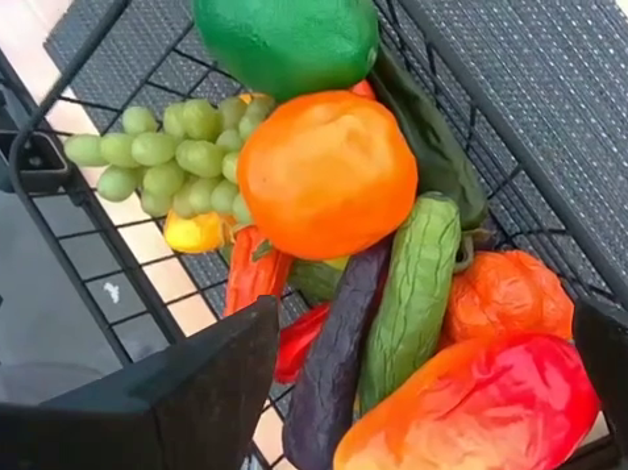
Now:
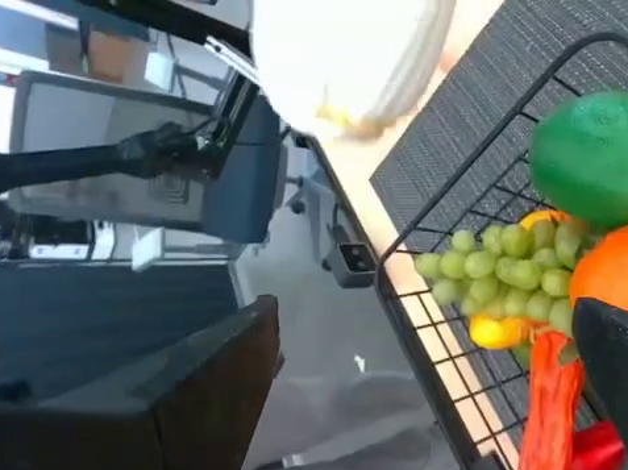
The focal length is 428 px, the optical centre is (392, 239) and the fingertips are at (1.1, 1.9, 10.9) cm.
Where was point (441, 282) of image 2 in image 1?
[111, 173]
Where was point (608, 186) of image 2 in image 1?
[272, 43]
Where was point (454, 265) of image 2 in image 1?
[119, 149]
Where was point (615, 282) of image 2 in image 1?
[275, 157]
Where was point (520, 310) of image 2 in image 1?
[205, 203]
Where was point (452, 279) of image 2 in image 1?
[124, 169]
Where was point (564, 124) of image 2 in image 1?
out of view
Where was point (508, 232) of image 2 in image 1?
[190, 109]
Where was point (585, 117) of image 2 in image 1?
out of view
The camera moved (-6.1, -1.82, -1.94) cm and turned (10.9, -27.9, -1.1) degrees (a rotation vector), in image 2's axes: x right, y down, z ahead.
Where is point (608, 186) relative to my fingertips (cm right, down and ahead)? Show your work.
In image 1: (272, 43)
Lens distortion: small
Without the rotation = (272, 43) rotated by (-10.9, 27.9, 1.1) degrees = (489, 137)
Disparity in x = 489 - 608 = -119 px
Pixels from centre = 489 - 392 = 97 px
Depth = (focal length × move right - pixels from centre × move ahead) / disparity = (428 × (-6.1) - 97 × (-1.94)) / (-119) = (-2610.8 - (-188.18)) / (-119) = -2422.62 / (-119) = 20.4 cm
Right of the camera ≈ 10.5 cm
Down from the camera ≈ -2.6 cm
From the fingertips = (right, down, depth) - fingertips = (10.5, -2.6, 20.4) - (1.1, 1.9, 10.9) = (9.4, -4.5, 9.5) cm
Between the fingers? no
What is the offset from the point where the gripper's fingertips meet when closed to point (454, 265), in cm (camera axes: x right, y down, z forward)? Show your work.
In image 1: (119, 149)
Lens distortion: small
Without the rotation = (119, 149) rotated by (-10.9, 27.9, 1.1) degrees = (361, 238)
Disparity in x = 361 - 454 = -93 px
Pixels from centre = 361 - 392 = -31 px
Depth = (focal length × move right - pixels from centre × move ahead) / disparity = (428 × (-6.1) - (-31) × (-1.94)) / (-93) = (-2610.8 - 60.14) / (-93) = -2670.94 / (-93) = 28.7 cm
Right of the camera = (x - centre x) × depth / focal length = (454 - 392) × 28.7 / 428 = 4.2 cm
Down from the camera = (y - centre y) × depth / focal length = (265 - 239) × 28.7 / 428 = 1.7 cm
From the fingertips = (right, down, depth) - fingertips = (4.2, 1.7, 28.7) - (1.1, 1.9, 10.9) = (3.1, -0.2, 17.8) cm
Between the fingers? no
